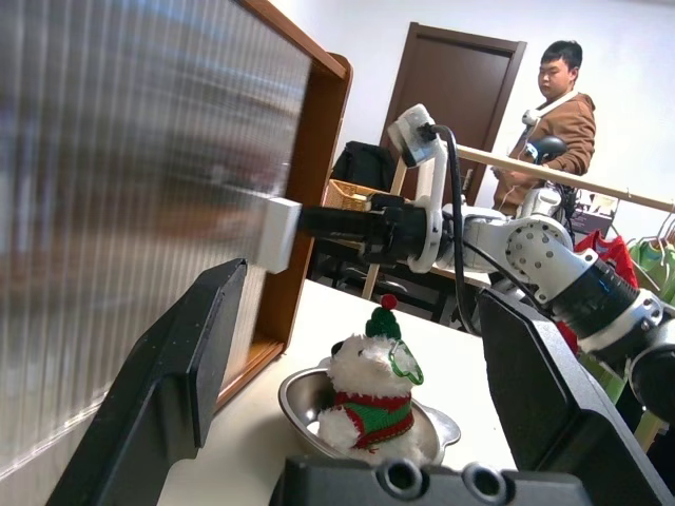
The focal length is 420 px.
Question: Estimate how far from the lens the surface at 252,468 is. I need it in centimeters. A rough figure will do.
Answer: 32 cm or so.

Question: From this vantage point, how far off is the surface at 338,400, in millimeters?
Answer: Maybe 348 mm.

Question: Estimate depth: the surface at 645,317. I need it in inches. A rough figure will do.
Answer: It's 12 in away.

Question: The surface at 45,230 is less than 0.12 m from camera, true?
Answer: Nope.

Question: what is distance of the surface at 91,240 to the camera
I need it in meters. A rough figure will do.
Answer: The surface at 91,240 sits about 0.18 m away.

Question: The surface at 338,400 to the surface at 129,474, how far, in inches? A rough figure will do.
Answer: I'd say 12 in.

